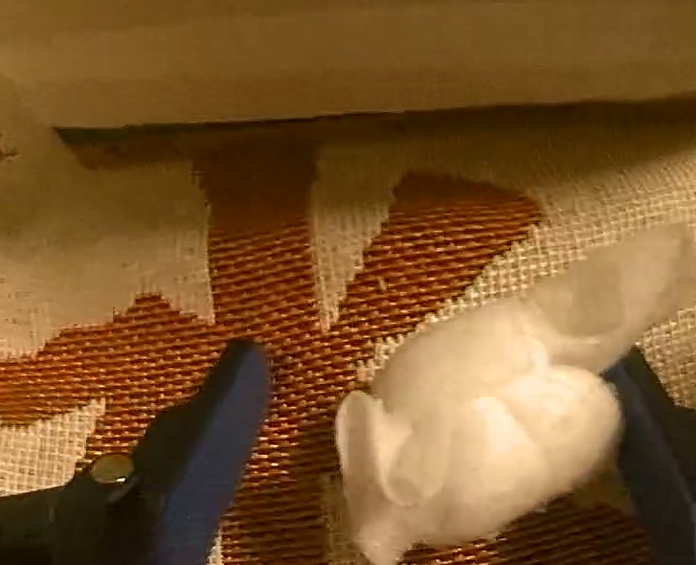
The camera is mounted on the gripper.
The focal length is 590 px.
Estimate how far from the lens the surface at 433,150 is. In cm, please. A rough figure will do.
13 centimeters

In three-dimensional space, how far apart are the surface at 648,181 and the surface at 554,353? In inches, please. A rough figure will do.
2 inches

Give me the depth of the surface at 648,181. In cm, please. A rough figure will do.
12 centimeters

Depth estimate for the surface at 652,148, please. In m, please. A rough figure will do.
0.12 meters

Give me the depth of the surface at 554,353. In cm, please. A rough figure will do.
9 centimeters

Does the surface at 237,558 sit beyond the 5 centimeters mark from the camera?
yes

